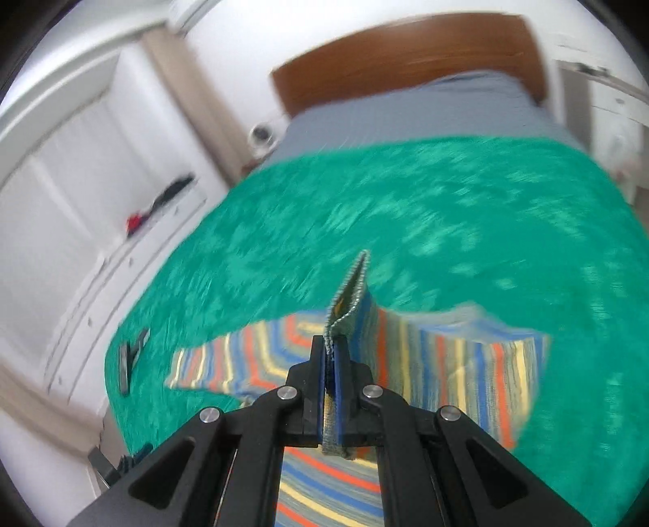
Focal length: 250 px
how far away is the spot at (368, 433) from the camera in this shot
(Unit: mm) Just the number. 65
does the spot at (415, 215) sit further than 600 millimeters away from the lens no
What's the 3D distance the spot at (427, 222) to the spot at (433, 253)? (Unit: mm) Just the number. 90
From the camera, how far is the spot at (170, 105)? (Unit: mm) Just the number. 1566
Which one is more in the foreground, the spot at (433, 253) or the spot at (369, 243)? spot at (433, 253)
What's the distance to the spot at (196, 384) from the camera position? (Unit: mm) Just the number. 390
